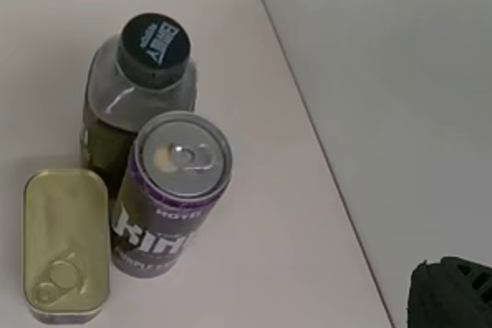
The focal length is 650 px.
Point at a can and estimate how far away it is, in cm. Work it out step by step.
Pixel: (179, 163)
Edges: (123, 181), (209, 210)
Span in pixels = √((209 - 123)² + (210 - 181)²) = 91 px
Actual span ≈ 5.1 cm
Depth = focal length × actual span / span in pixels = 650 × 5.1 / 91 = 36.4 cm
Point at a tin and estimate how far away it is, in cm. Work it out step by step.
Pixel: (65, 202)
Edges: (66, 169), (66, 322)
Span in pixels = 322 - 169 = 153 px
Actual span ≈ 10.3 cm
Depth = focal length × actual span / span in pixels = 650 × 10.3 / 153 = 43.8 cm
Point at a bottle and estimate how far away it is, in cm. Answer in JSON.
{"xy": [143, 72], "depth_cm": 35.8}
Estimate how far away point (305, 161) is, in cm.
56.0
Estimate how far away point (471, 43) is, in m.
0.392
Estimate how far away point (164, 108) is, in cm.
38.7
